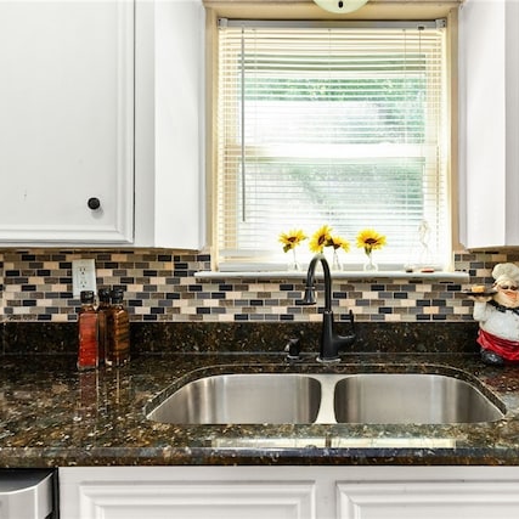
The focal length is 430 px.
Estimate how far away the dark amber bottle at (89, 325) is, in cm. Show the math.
Endpoints: (89, 290), (87, 370)
Physical span ~ 24.8 cm
Span in the image = sqrt((89 - 87)**2 + (370 - 290)**2) = 80 px
Distance = focal length * physical span / span in the image = 430 * 24.8 / 80 = 133.3 cm
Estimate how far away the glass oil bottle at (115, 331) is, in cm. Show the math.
Endpoints: (117, 288), (117, 365)
Physical span ~ 25.2 cm
Span in the image = 365 - 288 = 77 px
Distance = focal length * physical span / span in the image = 430 * 25.2 / 77 = 140.7 cm
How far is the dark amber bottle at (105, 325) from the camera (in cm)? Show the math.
Endpoints: (104, 287), (105, 364)
Physical span ~ 24.8 cm
Span in the image = sqrt((105 - 104)**2 + (364 - 287)**2) = 77 px
Distance = focal length * physical span / span in the image = 430 * 24.8 / 77 = 138.5 cm
